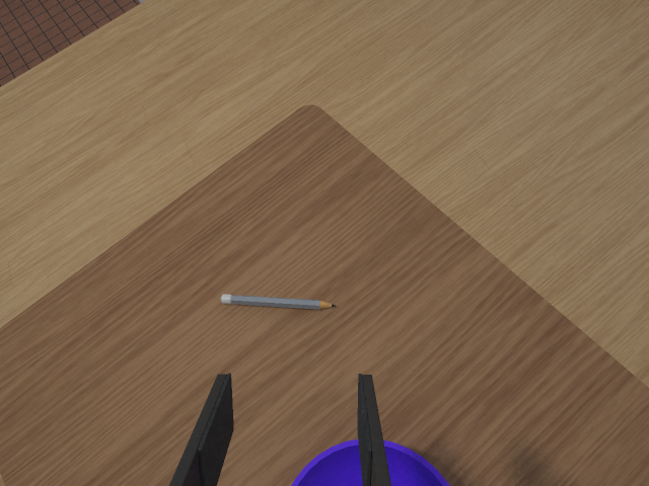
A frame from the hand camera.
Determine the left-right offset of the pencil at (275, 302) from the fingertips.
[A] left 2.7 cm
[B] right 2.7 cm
[A]
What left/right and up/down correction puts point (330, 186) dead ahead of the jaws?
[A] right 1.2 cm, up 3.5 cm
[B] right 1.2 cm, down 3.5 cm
[A]
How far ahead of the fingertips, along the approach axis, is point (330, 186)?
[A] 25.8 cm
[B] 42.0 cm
[A]
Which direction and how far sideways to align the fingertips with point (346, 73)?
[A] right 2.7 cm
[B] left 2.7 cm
[A]
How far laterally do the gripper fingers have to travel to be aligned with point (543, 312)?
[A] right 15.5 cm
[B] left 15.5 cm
[A]
